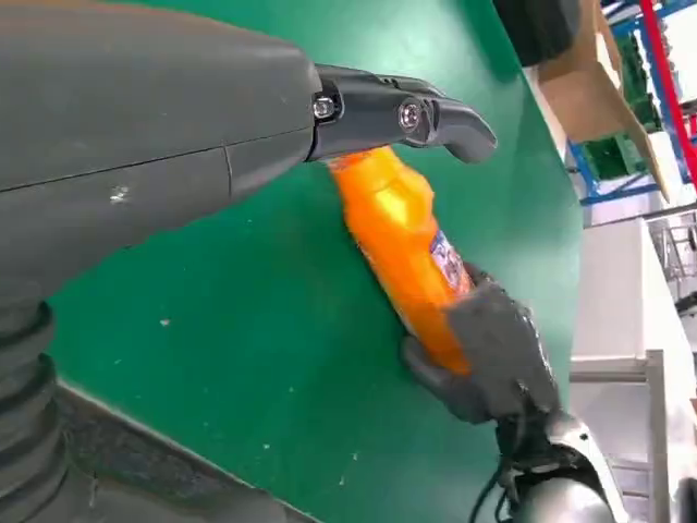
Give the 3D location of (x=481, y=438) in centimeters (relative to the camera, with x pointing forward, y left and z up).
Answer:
(51.0, -14.9, -19.7)

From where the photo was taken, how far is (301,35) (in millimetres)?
388

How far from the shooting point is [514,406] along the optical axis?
35.5 cm

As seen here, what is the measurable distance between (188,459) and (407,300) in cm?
19.5

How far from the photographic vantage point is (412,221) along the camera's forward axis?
0.350m

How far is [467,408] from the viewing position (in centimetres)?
38.4

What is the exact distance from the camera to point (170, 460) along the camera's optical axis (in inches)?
10.39

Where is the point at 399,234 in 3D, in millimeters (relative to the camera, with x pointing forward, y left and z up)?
(353, -39, 20)

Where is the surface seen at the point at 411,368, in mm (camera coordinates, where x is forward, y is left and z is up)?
(412, -56, -95)

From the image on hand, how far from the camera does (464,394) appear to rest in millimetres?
383

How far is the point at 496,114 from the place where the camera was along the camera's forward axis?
65.7cm

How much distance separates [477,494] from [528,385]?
204mm

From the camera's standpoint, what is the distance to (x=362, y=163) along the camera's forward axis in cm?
34.0

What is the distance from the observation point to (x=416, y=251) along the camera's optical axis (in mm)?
359

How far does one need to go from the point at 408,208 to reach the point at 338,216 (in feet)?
0.229
